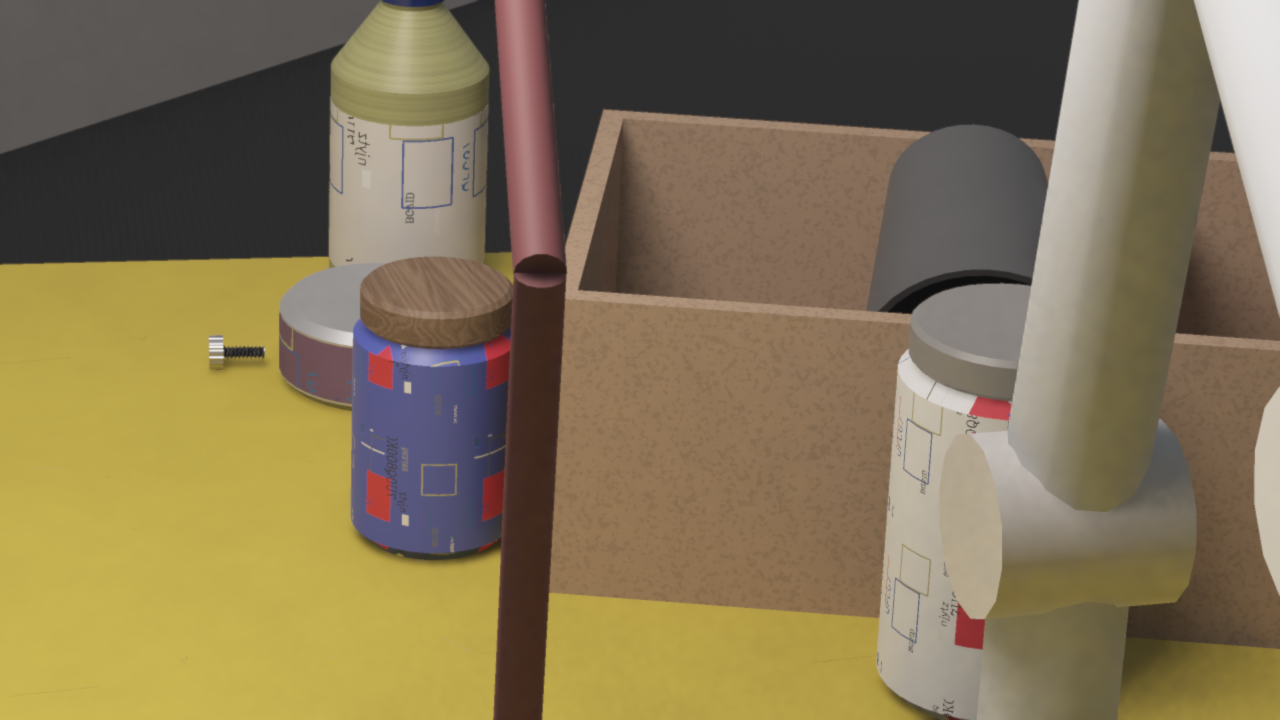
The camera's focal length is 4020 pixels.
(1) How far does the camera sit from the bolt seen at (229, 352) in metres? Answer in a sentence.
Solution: I'd say 1.68 metres.
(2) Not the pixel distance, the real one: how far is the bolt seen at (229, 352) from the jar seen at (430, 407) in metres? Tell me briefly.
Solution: Around 0.21 metres, point to point.
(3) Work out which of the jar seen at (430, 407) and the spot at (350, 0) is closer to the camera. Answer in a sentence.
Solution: It's the jar seen at (430, 407).
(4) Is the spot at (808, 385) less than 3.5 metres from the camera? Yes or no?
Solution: Yes.
